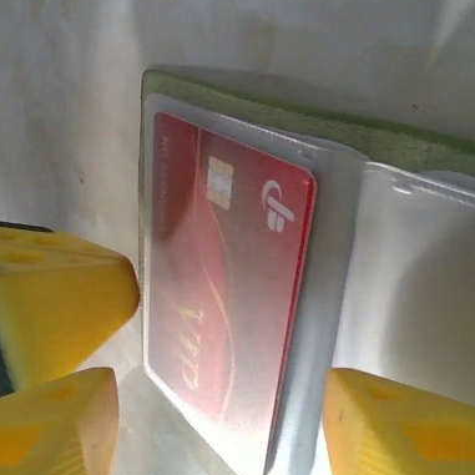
The card is at a depth of 113 mm.
The gripper is lined up with the card once it moves 2 mm right and 21 mm up.
